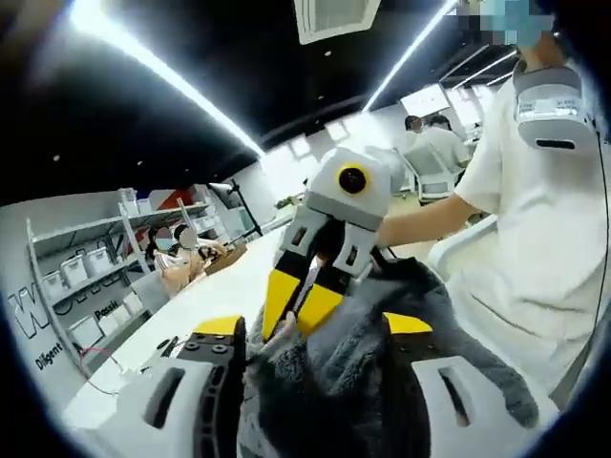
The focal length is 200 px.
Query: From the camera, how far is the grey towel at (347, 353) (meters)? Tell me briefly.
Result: Along the camera's viewing axis, the grey towel at (347, 353) is 0.197 metres out.
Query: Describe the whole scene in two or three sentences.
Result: The room has a dark ceiling with long strip lights, pale walls and shelves of bins on the left. In the foreground, grippers with yellow tips surround a dark grey fabric on a white table, and someone in a white shirt is on the right. Other people are seated in the background.
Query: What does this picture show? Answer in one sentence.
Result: A wide-angle view of a bright office-like room where grippers with yellow tips are at a crumpled dark grey cloth on a white table, with a person in a white shirt beside it.
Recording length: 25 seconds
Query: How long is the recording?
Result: The recording is 25 seconds long.
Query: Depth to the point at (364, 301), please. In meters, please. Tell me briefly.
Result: The z-distance from the camera to the point at (364, 301) is 0.287 metres.
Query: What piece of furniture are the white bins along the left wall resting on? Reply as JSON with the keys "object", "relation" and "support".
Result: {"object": "white bins", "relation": "on", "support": "shelving unit"}
